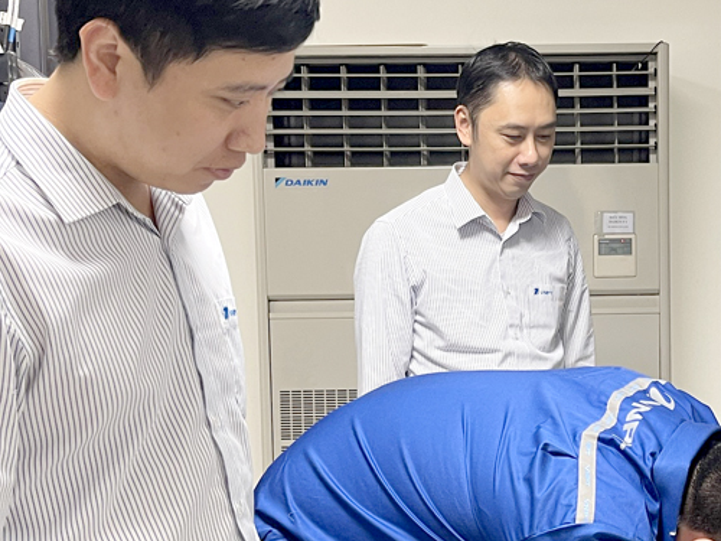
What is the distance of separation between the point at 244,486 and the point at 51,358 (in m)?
0.28

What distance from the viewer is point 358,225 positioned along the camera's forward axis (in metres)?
3.98

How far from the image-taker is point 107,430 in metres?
1.11

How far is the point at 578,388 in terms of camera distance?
62.7 inches

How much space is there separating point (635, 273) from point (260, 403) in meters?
1.29

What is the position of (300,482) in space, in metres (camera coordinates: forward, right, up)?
(1.68, -0.08, -0.28)

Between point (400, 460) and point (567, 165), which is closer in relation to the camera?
point (400, 460)

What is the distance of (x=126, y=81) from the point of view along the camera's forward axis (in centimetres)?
105

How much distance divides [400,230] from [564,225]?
397mm

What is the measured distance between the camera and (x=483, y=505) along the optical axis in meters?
1.46

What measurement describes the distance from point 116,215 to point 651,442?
0.67 m

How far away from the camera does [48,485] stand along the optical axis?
1.08 m

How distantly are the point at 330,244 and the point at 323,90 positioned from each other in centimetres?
49

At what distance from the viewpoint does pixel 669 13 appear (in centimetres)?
442

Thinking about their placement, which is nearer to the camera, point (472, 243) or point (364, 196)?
point (472, 243)

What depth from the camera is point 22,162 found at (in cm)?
110

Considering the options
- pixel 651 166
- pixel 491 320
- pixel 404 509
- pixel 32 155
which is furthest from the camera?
pixel 651 166

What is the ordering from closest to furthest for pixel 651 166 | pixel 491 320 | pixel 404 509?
pixel 404 509
pixel 491 320
pixel 651 166

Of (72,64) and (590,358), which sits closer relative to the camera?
(72,64)

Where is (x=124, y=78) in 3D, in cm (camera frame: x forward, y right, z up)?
(105, -18, 15)

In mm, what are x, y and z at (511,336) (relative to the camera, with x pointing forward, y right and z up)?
(2730, 325, -143)

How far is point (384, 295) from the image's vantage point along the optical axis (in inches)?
107

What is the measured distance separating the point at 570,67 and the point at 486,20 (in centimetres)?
62
